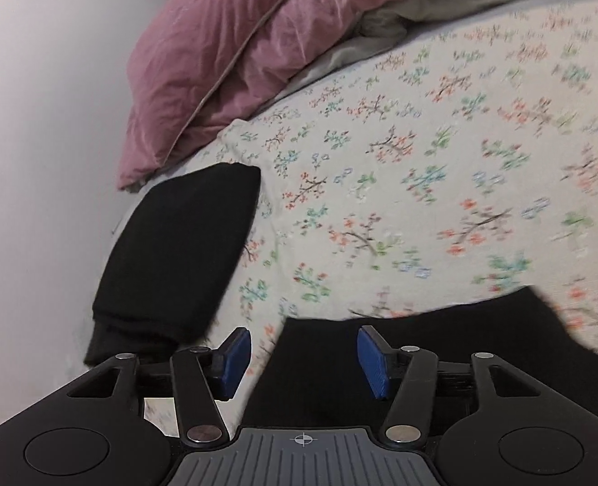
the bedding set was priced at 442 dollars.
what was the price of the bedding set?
442 dollars
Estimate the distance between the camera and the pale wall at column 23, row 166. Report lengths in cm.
93.8
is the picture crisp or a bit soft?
a bit soft and blurry
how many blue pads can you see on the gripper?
there are two blue pads on the gripper.
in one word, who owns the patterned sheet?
unknown
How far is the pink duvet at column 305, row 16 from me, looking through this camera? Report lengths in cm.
47.3
